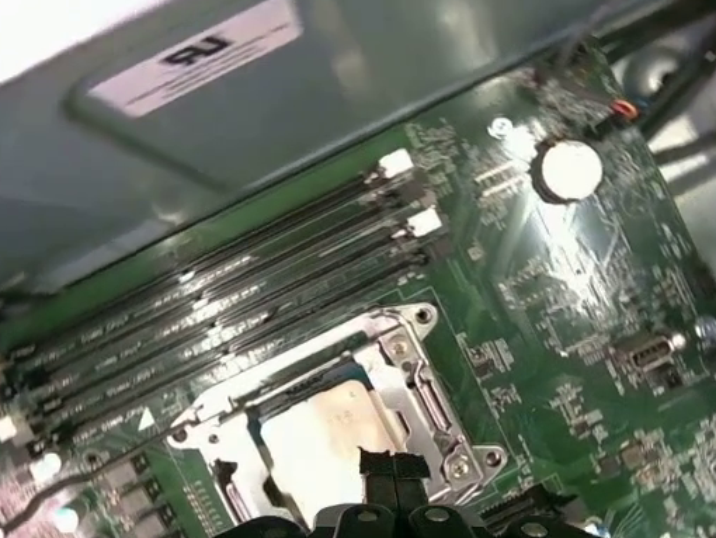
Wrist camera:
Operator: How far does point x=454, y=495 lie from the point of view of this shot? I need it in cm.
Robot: 19.3
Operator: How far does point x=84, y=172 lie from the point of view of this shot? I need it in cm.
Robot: 10.4
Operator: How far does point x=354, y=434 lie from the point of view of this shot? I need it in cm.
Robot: 18.7
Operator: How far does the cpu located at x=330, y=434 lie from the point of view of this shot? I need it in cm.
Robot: 18.7
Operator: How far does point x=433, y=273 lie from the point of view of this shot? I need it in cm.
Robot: 19.3
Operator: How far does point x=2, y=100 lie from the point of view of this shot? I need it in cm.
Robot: 6.8
